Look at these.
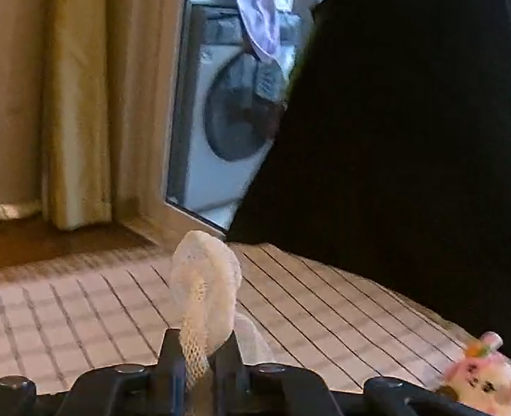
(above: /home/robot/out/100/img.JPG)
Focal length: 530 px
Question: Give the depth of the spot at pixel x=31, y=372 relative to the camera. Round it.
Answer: Its depth is about 52 centimetres.

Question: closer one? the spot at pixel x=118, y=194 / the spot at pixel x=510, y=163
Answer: That would be the spot at pixel x=510, y=163.

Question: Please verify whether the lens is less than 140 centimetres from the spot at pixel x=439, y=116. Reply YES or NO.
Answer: YES

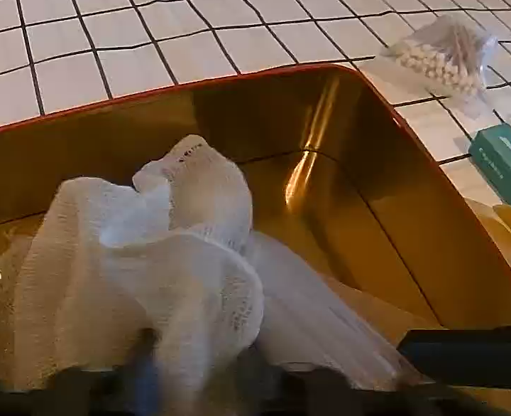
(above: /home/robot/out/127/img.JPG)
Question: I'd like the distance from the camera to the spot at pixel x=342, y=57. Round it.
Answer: Around 33 centimetres.

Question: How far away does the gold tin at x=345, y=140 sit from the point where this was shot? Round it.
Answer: Looks like 23 centimetres.

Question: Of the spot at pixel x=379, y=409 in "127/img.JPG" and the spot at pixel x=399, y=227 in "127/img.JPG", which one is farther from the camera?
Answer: The spot at pixel x=399, y=227 in "127/img.JPG", by depth.

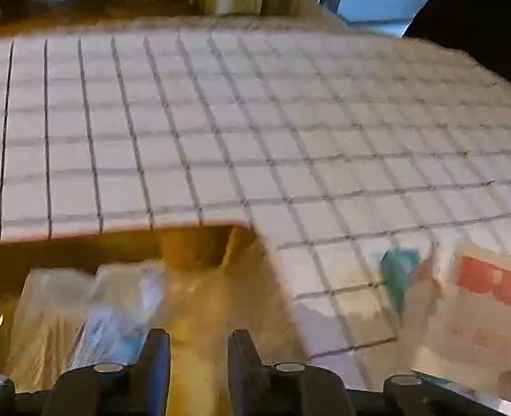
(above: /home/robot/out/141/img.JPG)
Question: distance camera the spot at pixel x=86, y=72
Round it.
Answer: Somewhere near 51 centimetres.

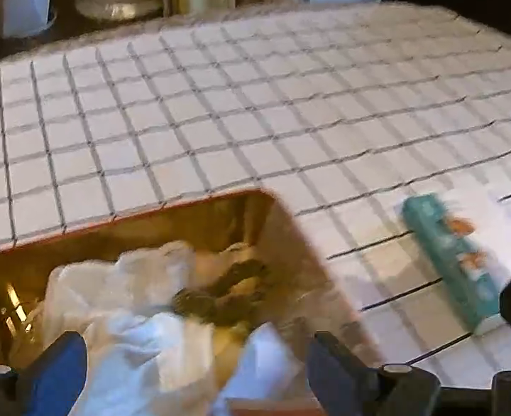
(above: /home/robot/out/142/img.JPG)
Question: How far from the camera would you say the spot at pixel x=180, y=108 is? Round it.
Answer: It's about 49 centimetres away.

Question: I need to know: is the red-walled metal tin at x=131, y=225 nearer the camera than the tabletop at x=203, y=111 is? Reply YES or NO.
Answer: YES

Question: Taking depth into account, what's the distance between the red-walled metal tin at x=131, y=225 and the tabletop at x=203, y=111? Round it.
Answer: Just about 21 centimetres.

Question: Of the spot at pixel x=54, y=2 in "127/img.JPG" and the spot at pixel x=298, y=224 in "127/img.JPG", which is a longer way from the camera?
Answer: The farther one is the spot at pixel x=54, y=2 in "127/img.JPG".

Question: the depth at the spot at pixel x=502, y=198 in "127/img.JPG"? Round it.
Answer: 27 centimetres from the camera.

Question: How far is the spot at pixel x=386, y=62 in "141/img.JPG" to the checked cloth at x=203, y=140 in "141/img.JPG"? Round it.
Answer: Around 32 centimetres, point to point.

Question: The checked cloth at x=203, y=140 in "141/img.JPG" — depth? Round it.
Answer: About 47 centimetres.

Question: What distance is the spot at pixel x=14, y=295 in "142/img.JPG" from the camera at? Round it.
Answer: About 29 centimetres.

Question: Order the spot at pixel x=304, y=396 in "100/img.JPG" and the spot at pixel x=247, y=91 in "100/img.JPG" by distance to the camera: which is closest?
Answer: The spot at pixel x=304, y=396 in "100/img.JPG" is nearer.

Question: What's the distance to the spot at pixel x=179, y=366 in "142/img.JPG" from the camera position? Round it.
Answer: Approximately 22 centimetres.

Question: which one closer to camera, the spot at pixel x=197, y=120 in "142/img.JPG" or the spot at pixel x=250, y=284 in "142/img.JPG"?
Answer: The spot at pixel x=250, y=284 in "142/img.JPG", by the look of it.

